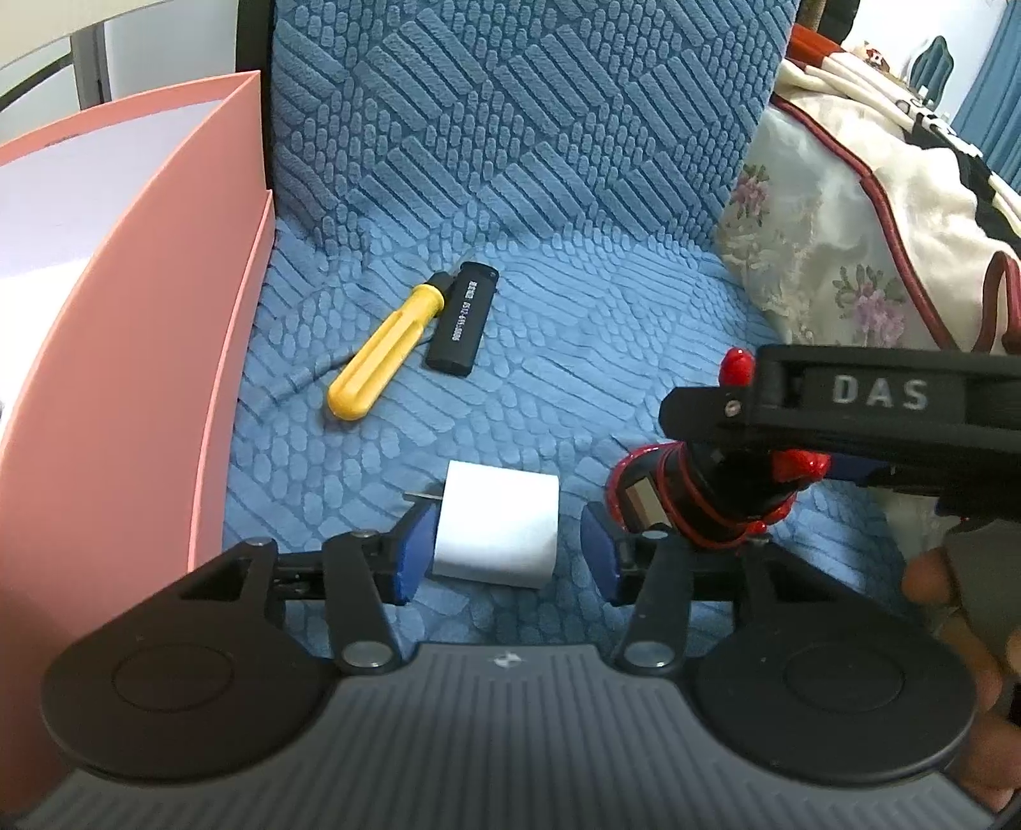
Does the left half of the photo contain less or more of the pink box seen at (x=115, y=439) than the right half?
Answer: More.
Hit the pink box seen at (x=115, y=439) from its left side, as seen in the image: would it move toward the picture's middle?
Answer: Yes.
